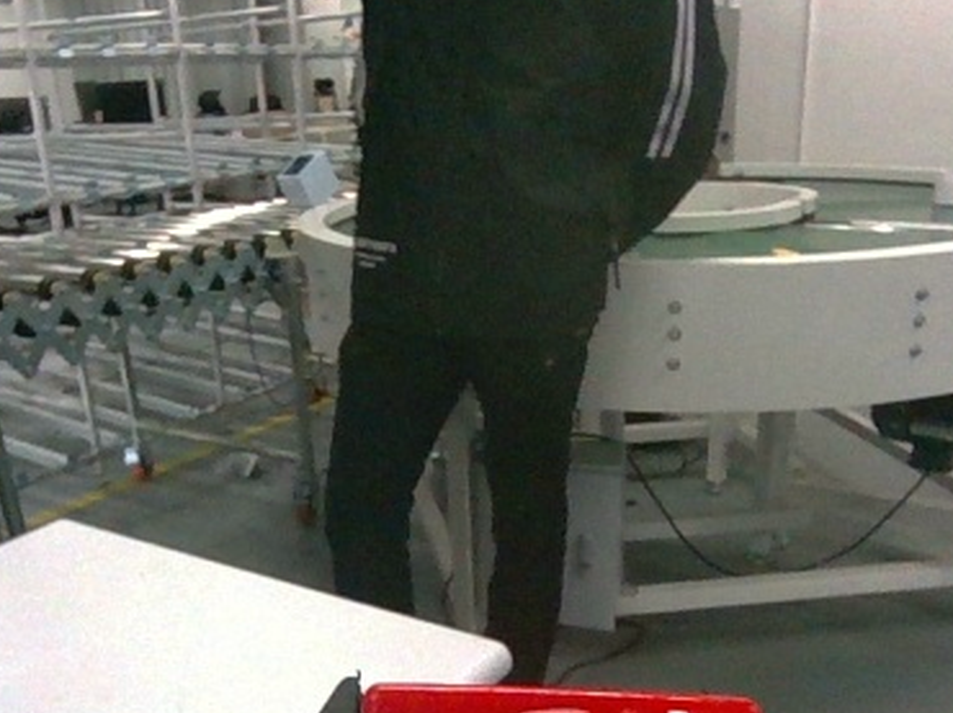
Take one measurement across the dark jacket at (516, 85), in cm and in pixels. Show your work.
Real span ≈ 50.0 cm
Opposite edges: (365, 84), (721, 87)
Span in the image = √((721 - 365)² + (87 - 84)²) = 356 px
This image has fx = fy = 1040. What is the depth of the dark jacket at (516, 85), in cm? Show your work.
Distance = focal length · real span / span in the image = 1040 · 50.0 / 356 = 146.1 cm
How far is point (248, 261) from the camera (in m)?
2.494
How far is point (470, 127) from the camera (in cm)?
138.3
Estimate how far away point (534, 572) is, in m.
1.632
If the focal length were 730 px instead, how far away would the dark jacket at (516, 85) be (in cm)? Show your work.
Distance = focal length · real span / span in the image = 730 · 50.0 / 356 = 102.5 cm
